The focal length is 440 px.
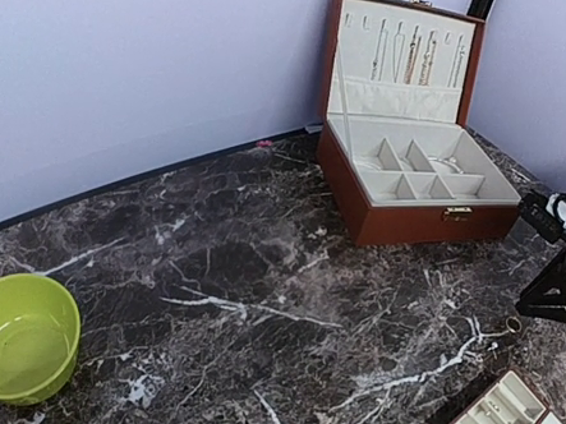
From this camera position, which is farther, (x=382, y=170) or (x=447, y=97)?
(x=447, y=97)

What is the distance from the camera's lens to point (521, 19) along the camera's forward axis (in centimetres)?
68.3

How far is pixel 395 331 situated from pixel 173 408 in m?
0.219

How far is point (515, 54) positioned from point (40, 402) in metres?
0.891

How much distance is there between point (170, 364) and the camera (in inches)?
13.55

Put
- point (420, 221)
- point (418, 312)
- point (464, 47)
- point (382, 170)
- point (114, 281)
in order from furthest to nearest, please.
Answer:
point (464, 47) → point (382, 170) → point (420, 221) → point (418, 312) → point (114, 281)

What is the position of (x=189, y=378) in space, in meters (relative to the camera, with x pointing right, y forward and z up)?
(-0.078, 0.338, -0.136)

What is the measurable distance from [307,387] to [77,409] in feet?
0.631

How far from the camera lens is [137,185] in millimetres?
501

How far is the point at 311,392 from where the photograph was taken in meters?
0.345

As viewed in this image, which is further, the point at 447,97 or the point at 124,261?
the point at 447,97

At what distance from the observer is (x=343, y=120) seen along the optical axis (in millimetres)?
575

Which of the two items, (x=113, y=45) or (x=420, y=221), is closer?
(x=113, y=45)

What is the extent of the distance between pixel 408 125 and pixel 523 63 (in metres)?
0.335

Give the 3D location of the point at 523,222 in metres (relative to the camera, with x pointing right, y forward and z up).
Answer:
(0.351, 0.576, -0.012)

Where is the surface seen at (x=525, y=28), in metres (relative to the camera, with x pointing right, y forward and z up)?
(0.445, 0.684, 0.351)

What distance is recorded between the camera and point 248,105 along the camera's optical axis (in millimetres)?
581

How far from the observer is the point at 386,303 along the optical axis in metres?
0.429

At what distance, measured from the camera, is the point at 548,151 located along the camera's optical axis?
28.41 inches

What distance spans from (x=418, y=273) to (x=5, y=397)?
415 mm

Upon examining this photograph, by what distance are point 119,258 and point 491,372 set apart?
0.389m

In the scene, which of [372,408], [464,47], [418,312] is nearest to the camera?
[372,408]

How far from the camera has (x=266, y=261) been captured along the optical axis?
447 millimetres
